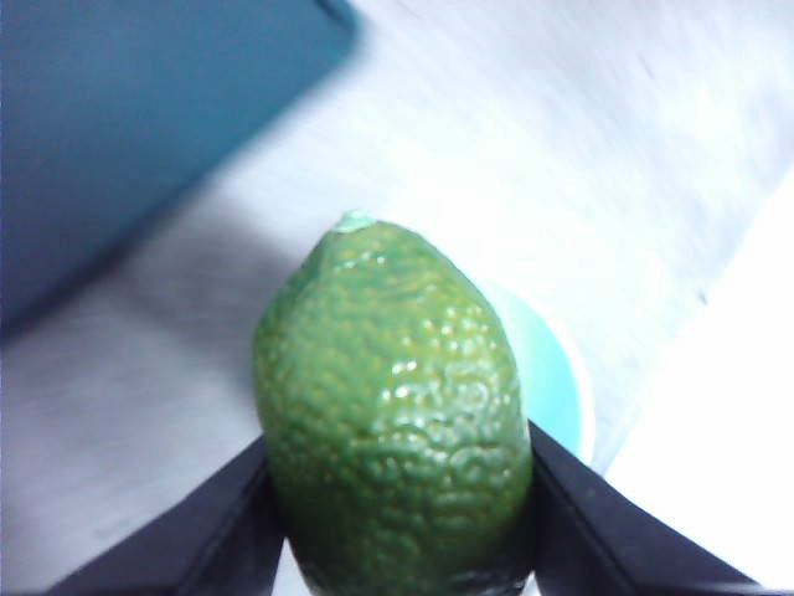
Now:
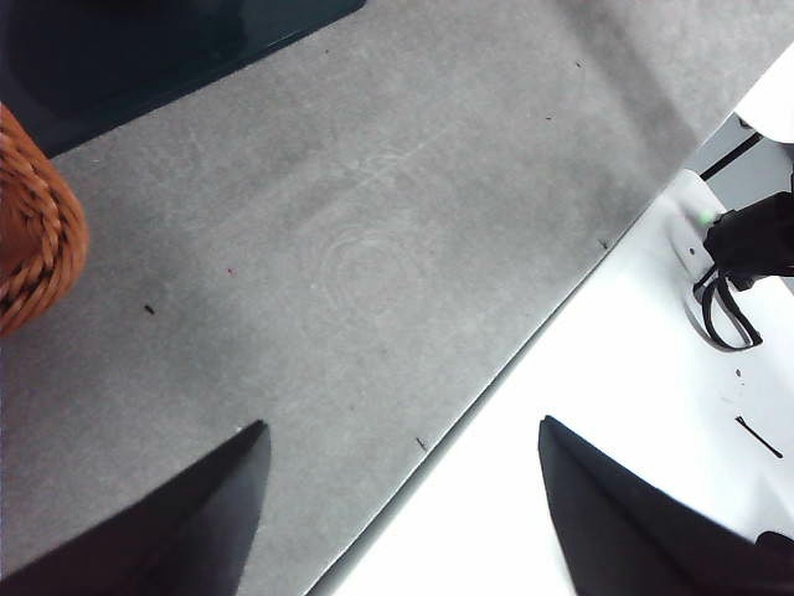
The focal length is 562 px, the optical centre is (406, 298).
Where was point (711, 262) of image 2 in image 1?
out of view
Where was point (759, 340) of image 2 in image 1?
out of view
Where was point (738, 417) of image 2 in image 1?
out of view
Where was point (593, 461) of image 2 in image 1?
on the gripper
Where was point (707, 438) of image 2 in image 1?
out of view
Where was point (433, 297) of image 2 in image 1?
hidden
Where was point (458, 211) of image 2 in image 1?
hidden
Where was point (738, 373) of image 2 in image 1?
out of view
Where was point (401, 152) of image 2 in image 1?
hidden
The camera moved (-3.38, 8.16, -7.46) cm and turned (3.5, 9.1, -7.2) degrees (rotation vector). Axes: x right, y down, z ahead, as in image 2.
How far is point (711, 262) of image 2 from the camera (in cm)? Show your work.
Same point in image 1: out of view, so can't triangulate
Depth by eye ≈ 48.9 cm
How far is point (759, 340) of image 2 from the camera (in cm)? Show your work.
Same point in image 1: out of view, so can't triangulate
Depth by eye ≈ 49.0 cm
